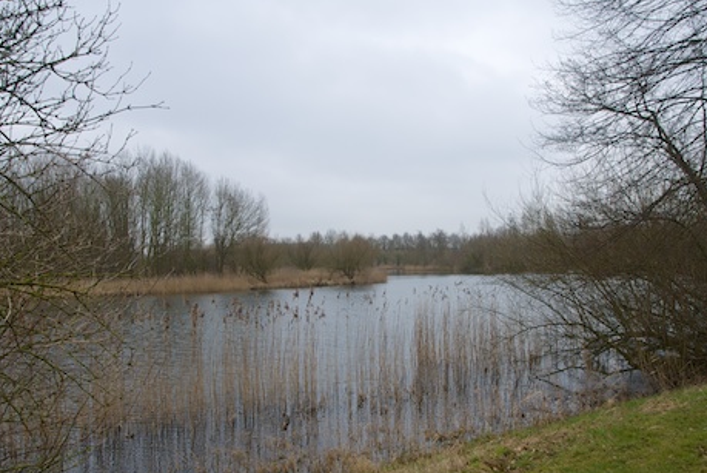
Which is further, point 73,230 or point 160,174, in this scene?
point 160,174

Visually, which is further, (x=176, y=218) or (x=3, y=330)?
(x=176, y=218)

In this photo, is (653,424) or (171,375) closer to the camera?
(653,424)

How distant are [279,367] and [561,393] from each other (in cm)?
531

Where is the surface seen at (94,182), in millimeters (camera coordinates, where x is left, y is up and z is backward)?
(1847, 381, -4278)

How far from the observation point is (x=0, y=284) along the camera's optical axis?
132 inches

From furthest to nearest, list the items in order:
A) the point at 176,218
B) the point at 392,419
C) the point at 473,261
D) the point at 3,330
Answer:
the point at 176,218, the point at 473,261, the point at 392,419, the point at 3,330

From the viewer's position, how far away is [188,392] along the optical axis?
983 centimetres

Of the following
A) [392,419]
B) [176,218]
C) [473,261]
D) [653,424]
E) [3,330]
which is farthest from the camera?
[176,218]

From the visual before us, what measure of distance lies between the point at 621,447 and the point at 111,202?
5.12m

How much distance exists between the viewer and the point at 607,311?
11618 millimetres

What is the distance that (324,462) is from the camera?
765 centimetres

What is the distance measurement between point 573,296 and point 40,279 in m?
10.4

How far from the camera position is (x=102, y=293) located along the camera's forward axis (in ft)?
15.3

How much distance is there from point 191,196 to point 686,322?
32.2 metres

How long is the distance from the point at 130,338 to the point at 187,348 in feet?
4.58

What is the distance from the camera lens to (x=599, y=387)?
10993mm

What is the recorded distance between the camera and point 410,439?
849 centimetres

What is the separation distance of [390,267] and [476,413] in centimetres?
5212

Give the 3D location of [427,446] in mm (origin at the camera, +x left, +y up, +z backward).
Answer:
(-1063, -3010, -8338)

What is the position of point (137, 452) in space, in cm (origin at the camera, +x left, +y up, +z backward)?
(307, -308, -839)

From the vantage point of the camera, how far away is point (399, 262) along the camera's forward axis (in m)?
60.3

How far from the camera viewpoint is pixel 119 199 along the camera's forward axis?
5.09 m
